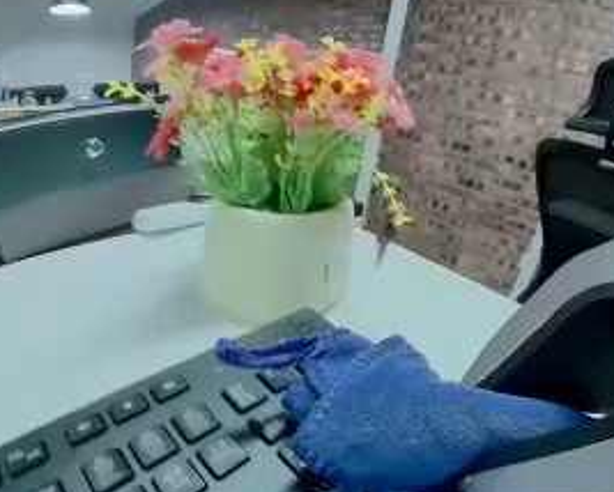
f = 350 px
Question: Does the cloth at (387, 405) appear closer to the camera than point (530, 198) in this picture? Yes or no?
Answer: yes

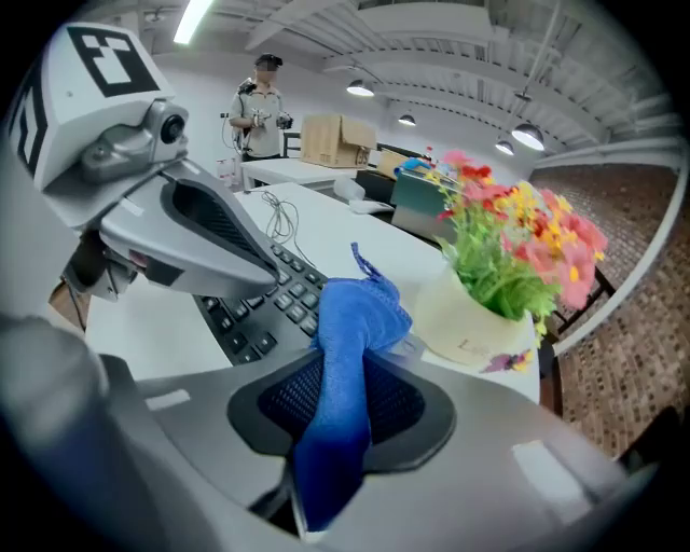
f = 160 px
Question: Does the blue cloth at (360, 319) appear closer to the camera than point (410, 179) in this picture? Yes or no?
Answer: yes

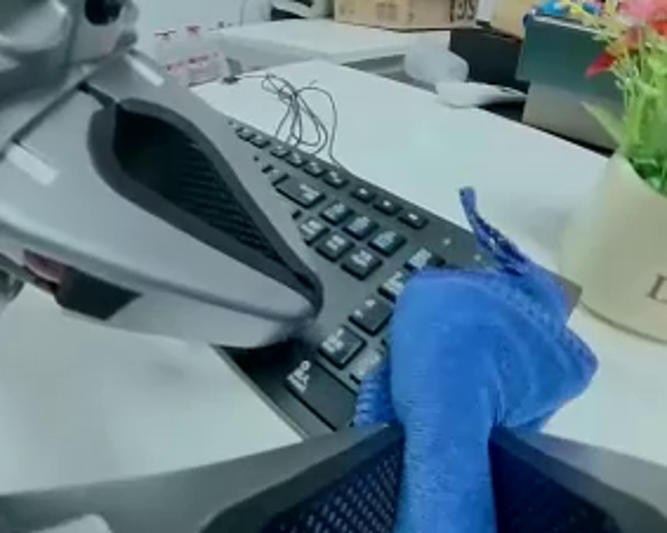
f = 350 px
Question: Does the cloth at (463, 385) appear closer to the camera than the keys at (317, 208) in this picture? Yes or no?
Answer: yes

